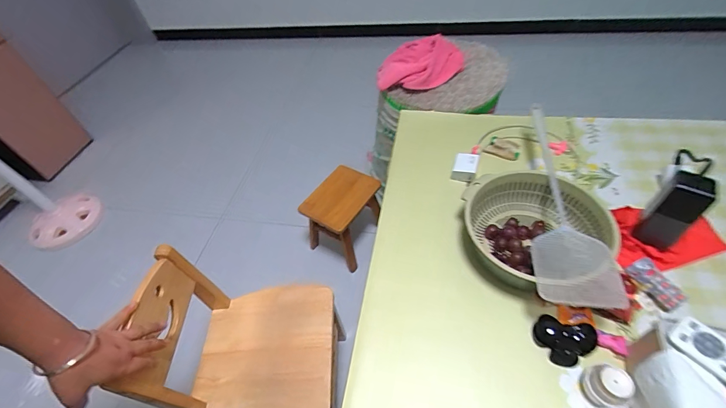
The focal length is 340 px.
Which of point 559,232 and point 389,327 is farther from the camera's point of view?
point 389,327

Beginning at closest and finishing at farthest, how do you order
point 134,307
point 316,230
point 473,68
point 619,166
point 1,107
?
point 134,307 → point 619,166 → point 473,68 → point 316,230 → point 1,107

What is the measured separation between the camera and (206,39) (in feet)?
7.587

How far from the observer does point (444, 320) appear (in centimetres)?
57.9

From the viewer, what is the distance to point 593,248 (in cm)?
51.6

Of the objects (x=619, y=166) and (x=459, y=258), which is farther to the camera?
(x=619, y=166)

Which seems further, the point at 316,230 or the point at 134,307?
the point at 316,230

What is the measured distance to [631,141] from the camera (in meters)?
0.759

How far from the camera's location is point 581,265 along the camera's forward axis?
1.717ft

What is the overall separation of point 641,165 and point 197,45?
2.557 metres

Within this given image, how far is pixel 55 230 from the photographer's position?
4.452 feet

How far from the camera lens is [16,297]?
39.2 centimetres

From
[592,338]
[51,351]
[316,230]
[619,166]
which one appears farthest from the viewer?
[316,230]

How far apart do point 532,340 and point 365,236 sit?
0.785 meters

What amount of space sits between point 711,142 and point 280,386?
1025 mm

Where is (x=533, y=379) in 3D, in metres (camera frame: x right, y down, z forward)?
(0.244, 0.252, 0.493)

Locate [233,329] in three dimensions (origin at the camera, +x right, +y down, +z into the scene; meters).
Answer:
(-0.294, 0.286, 0.779)

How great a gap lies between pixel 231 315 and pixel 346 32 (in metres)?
1.864

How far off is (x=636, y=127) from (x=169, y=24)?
273.3 cm

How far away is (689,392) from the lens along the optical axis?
0.376 m

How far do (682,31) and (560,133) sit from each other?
194.1 cm

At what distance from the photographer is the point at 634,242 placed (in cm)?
59.0

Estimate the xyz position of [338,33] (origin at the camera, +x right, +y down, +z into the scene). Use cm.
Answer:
(-15.2, -104.6, 209.5)
